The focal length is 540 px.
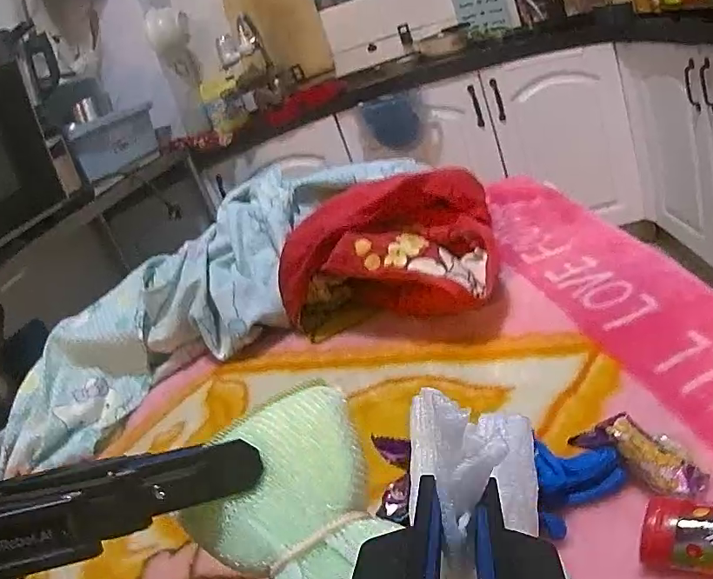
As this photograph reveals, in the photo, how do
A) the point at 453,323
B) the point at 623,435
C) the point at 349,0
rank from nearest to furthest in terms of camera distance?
the point at 623,435, the point at 453,323, the point at 349,0

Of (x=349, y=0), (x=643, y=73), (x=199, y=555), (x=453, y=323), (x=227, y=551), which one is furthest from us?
(x=349, y=0)

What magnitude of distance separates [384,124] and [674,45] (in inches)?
30.97

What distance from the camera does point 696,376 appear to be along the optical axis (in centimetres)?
29.2

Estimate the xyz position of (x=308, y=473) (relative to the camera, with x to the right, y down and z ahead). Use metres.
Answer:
(-0.019, 0.065, 0.185)

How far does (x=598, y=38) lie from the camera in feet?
4.331

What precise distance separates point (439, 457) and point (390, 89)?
1.446 m

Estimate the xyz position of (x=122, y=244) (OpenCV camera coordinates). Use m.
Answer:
(-0.767, -0.163, 1.621)

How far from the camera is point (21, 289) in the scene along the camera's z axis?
47.11 inches

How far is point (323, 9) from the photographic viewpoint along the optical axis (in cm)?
185.8

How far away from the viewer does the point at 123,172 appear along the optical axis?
1.180 metres

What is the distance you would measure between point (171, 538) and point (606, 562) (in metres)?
0.298

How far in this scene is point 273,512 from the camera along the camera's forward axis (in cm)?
17.8

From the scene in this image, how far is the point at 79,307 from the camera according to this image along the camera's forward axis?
1.423 metres

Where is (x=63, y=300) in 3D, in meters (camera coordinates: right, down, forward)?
(-0.836, 0.003, 1.355)

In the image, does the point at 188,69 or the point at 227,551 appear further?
the point at 188,69

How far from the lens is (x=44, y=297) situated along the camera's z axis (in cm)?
128.4

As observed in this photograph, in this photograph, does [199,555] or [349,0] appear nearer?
[199,555]

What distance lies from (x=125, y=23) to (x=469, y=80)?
1187 mm

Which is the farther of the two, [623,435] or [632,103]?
[632,103]

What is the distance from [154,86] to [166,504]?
5.960 ft

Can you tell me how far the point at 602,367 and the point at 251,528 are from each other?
0.871 feet

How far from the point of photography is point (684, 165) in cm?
116.9
